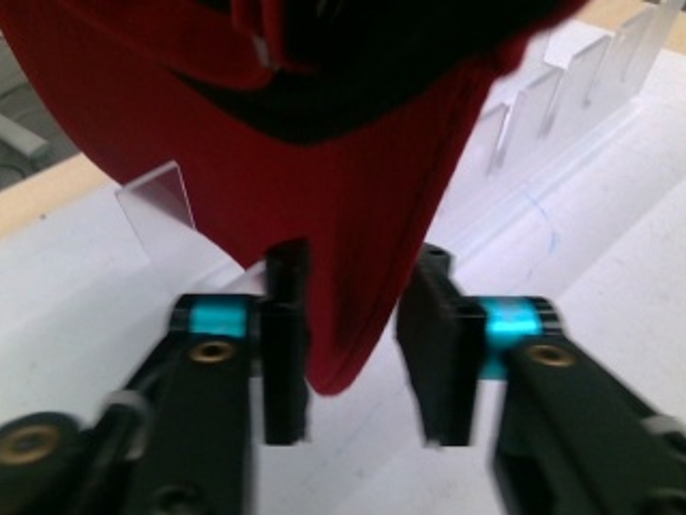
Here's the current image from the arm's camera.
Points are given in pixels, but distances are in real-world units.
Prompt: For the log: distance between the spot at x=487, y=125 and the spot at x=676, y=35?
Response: 30.2 centimeters

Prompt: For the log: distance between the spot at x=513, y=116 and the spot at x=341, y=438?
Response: 14.9 centimeters

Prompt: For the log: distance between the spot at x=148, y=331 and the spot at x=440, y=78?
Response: 17.9 centimeters

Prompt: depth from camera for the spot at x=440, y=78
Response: 6.8 centimeters

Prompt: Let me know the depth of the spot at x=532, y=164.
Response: 25.1 centimeters

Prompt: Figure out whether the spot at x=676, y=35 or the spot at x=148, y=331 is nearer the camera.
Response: The spot at x=148, y=331

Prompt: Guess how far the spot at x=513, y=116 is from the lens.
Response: 20.2 centimeters

